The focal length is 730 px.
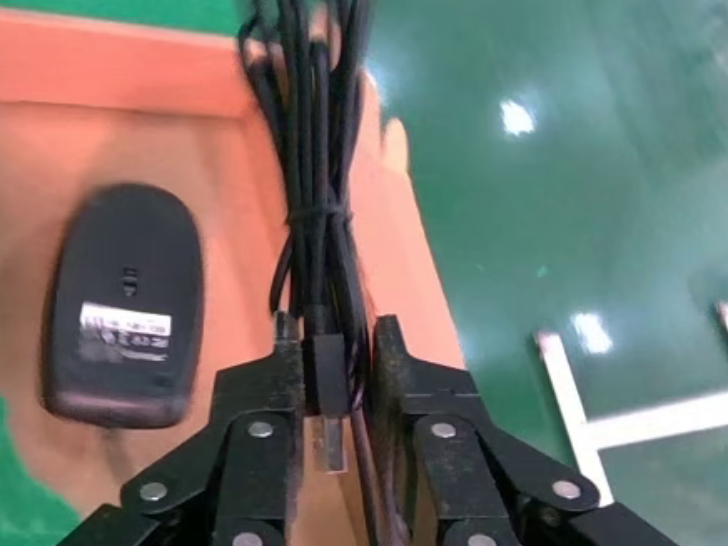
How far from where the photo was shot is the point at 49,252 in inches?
11.65

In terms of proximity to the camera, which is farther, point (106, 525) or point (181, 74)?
point (181, 74)

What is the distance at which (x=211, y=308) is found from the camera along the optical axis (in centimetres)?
33.7

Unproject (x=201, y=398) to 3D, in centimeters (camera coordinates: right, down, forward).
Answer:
(-7.3, 5.6, 31.6)

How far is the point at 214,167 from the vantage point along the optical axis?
14.48 inches

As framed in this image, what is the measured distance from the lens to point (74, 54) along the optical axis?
29.5 centimetres

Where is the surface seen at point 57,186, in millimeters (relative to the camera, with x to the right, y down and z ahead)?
(-134, -38, 309)

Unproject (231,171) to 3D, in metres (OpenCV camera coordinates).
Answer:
(-0.069, -0.052, 0.374)

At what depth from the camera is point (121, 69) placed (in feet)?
1.03

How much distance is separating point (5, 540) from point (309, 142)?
0.625 ft

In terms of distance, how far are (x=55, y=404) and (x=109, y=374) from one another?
0.02 m

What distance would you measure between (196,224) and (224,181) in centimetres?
5.6

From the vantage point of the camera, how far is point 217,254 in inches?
13.81

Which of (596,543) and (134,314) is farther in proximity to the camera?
(134,314)

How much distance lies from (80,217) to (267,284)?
0.337 ft

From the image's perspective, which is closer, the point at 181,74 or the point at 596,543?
the point at 596,543

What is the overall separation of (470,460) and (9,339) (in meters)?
0.23

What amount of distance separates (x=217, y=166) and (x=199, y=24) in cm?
9.0

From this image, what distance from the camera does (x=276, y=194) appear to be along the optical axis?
37.3cm

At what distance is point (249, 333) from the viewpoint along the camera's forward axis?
13.63 inches

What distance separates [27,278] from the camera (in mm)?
286
